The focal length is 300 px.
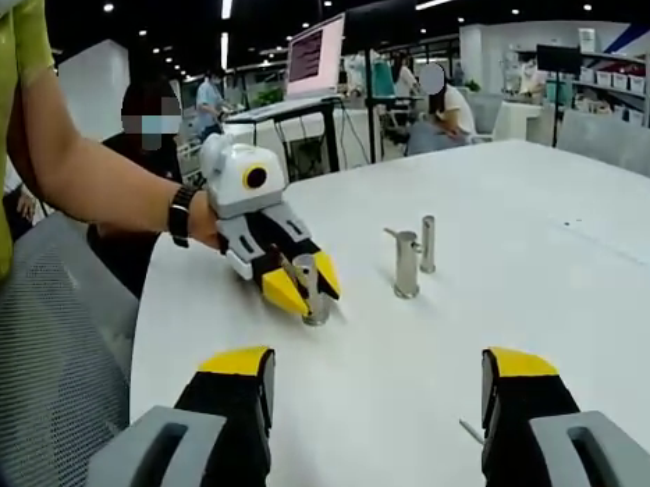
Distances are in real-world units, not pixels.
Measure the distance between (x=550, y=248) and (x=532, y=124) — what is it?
12.870ft

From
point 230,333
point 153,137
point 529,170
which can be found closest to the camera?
point 230,333

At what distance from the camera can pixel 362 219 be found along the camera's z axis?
0.45 meters

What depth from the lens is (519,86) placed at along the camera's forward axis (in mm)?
3489

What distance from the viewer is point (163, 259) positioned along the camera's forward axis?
0.42 metres

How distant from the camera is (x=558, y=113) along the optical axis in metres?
2.73

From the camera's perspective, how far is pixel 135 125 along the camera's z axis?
839 mm

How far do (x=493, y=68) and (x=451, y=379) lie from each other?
6.04 meters

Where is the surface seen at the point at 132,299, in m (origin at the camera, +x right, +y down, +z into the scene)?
(-0.257, 0.077, 0.327)

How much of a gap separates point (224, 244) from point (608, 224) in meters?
0.56

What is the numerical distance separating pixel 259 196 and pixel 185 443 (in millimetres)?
250

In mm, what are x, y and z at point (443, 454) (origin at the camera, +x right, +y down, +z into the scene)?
(67, 134, 139)

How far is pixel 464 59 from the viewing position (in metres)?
4.60

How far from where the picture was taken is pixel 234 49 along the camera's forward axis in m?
4.63

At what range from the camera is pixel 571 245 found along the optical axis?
29.4 centimetres

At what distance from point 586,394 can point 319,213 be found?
1.459 feet

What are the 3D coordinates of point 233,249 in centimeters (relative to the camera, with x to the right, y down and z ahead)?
(-8.6, 0.7, 26.6)

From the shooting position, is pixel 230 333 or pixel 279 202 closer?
pixel 230 333

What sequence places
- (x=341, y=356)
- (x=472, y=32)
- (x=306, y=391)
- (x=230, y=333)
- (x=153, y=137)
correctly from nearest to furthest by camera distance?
1. (x=306, y=391)
2. (x=341, y=356)
3. (x=230, y=333)
4. (x=153, y=137)
5. (x=472, y=32)

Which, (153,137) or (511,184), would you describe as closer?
(511,184)

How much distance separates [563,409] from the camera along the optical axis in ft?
0.24

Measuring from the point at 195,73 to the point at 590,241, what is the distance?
247.75 inches

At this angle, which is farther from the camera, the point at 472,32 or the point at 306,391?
the point at 472,32
